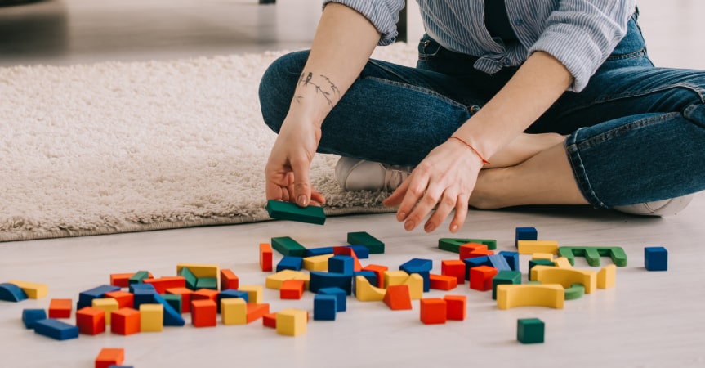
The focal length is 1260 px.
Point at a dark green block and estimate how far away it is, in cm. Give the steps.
Position in the image: (296, 212)
Endpoints: (267, 207), (325, 217)
Apparent size = √((325 − 267)² + (217 − 207)²) = 59 px
True size ≈ 9.6 cm
Depth = focal length × true size ÷ apparent size = 1260 × 9.6 ÷ 59 = 205.0 cm
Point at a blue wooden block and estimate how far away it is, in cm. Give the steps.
Position in the image: (55, 329)
Endpoints: (34, 325), (78, 333)
Apparent size = √((78 − 34)² + (333 − 325)²) = 45 px
True size ≈ 6.0 cm
Depth = focal length × true size ÷ apparent size = 1260 × 6.0 ÷ 45 = 168.0 cm
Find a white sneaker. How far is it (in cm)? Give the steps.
Position in the image: (657, 207)
Endpoints: (613, 208), (689, 202)
Apparent size = √((689 − 613)² + (208 − 202)²) = 76 px
True size ≈ 13.7 cm
Depth = focal length × true size ÷ apparent size = 1260 × 13.7 ÷ 76 = 227.1 cm
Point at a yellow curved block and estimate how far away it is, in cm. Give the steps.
Position in the image: (530, 295)
Endpoints: (497, 296), (564, 295)
Apparent size = √((564 − 497)² + (296 − 295)²) = 67 px
True size ≈ 9.9 cm
Depth = focal length × true size ÷ apparent size = 1260 × 9.9 ÷ 67 = 186.2 cm
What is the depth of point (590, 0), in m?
2.06
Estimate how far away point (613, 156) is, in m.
2.15
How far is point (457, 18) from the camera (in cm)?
230.8
